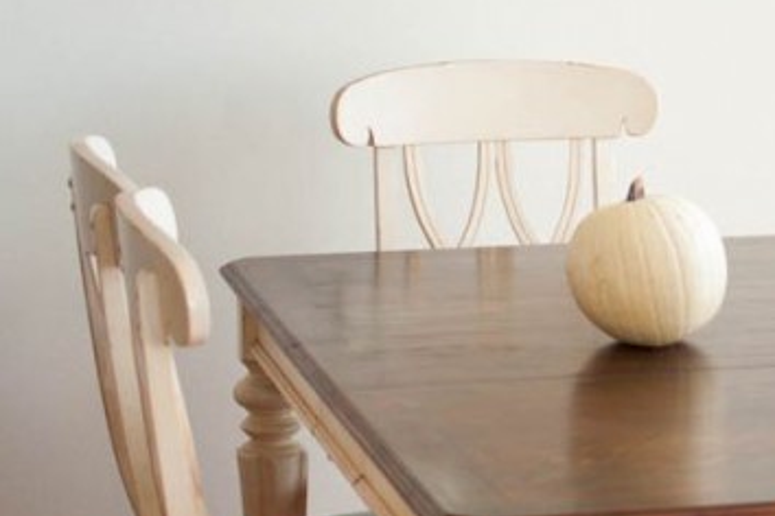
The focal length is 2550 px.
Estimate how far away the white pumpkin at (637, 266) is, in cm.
286.9
